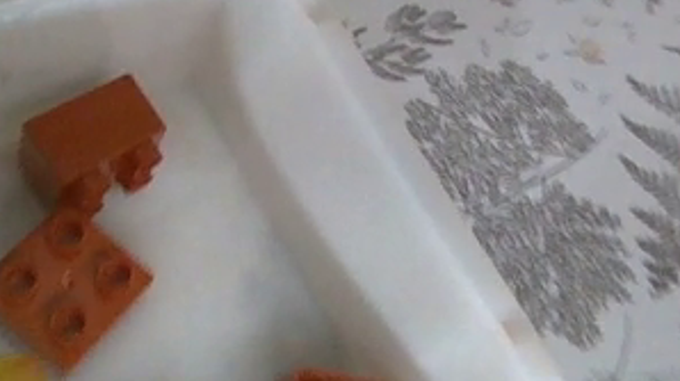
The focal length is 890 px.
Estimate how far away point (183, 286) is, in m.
0.253
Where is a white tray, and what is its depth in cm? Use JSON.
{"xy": [302, 238], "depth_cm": 26.2}
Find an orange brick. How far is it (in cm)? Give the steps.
Location: (69, 281)
Edge pixels: (17, 335), (105, 236)
Size in the image = √((105 − 17)² + (335 − 236)²) = 132 px
Actual size ≈ 3.1 cm
Depth = focal length × actual size / size in the image = 890 × 3.1 / 132 = 20.9 cm
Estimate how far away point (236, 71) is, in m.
0.256
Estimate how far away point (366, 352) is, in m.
0.254
